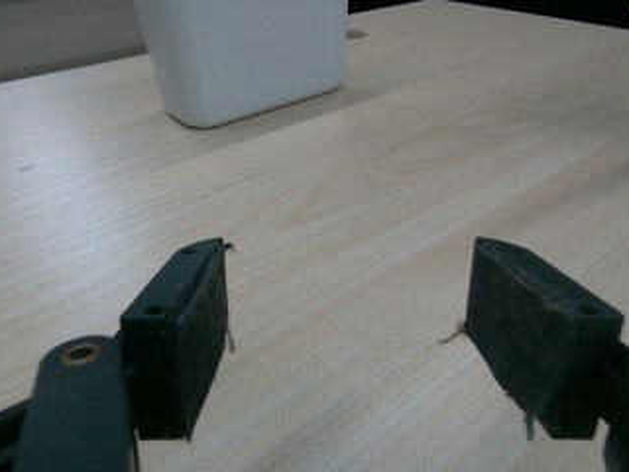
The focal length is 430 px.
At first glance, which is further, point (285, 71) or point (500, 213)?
point (285, 71)

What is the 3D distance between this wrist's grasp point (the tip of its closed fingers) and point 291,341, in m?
0.055

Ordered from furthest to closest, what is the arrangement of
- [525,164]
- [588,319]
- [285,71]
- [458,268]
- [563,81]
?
1. [563,81]
2. [285,71]
3. [525,164]
4. [458,268]
5. [588,319]

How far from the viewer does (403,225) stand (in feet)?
0.683

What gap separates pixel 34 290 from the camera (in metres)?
0.177

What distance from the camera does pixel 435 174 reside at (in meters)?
0.245

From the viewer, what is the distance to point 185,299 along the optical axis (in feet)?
0.247

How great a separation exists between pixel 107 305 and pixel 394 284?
0.381 feet

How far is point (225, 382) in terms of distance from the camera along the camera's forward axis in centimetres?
14.2

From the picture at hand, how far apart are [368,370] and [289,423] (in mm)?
32

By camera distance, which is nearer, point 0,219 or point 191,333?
point 191,333

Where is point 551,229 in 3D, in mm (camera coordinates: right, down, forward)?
(114, -3, 203)

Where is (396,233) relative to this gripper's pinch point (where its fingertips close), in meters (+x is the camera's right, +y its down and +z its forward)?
(0.029, -0.009, 0.090)

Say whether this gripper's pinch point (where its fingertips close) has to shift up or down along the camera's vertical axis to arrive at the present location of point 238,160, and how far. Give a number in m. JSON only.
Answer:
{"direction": "up", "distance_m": 0.054}

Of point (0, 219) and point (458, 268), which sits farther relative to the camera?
point (0, 219)

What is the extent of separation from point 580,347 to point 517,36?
0.512 meters

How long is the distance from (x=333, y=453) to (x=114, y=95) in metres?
0.342

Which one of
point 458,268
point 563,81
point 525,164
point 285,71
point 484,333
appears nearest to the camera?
point 484,333

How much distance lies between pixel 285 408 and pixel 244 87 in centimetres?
22.8

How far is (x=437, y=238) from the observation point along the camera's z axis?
0.200m

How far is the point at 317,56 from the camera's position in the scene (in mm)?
318

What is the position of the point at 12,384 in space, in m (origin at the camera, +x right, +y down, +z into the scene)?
(-0.101, 0.050, 0.142)

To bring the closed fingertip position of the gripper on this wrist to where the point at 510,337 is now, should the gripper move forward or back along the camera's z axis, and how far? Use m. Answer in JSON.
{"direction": "back", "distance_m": 0.030}

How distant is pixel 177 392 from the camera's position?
0.228 ft

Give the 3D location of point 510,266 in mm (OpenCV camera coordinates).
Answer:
(39, 6, 84)

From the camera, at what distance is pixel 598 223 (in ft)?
0.678

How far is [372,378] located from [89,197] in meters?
0.183
